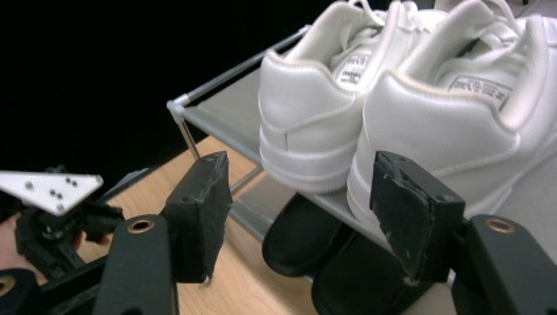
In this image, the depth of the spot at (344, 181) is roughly 8 in.
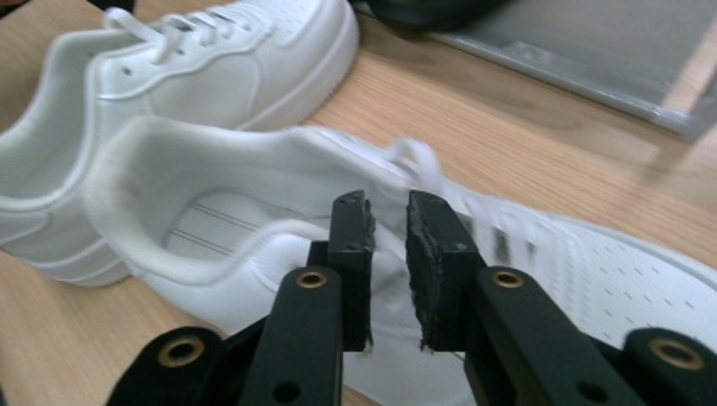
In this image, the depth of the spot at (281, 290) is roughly 3 in.
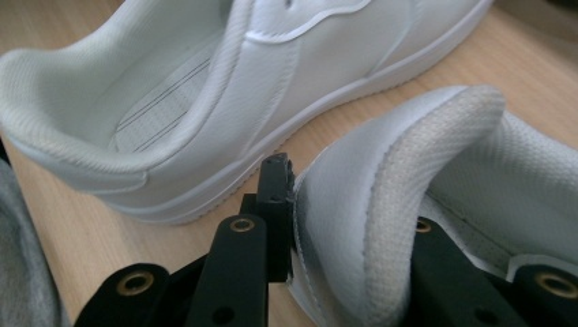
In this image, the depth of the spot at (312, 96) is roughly 6 in.
